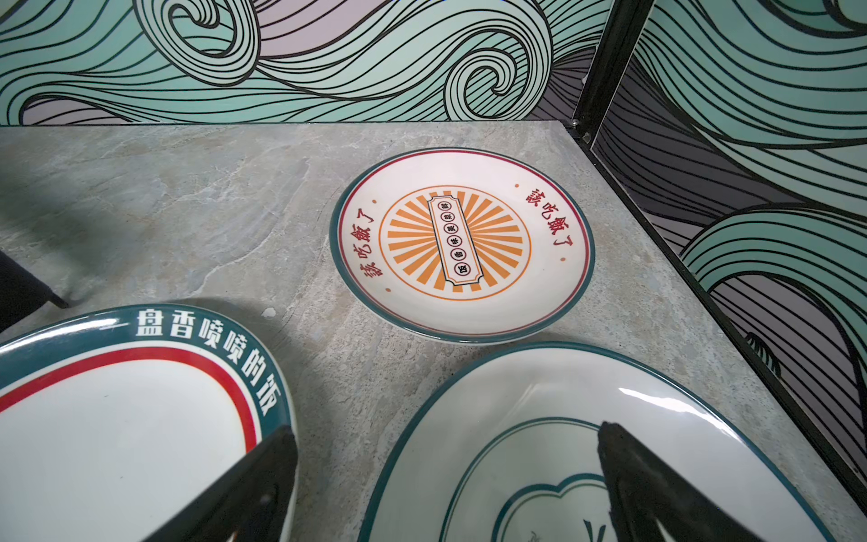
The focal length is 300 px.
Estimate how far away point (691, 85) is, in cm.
30.5
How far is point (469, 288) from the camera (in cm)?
21.9
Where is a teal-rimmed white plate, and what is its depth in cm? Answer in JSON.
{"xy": [492, 471], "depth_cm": 15.1}
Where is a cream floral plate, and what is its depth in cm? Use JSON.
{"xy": [462, 238], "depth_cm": 25.0}
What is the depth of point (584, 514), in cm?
8.2
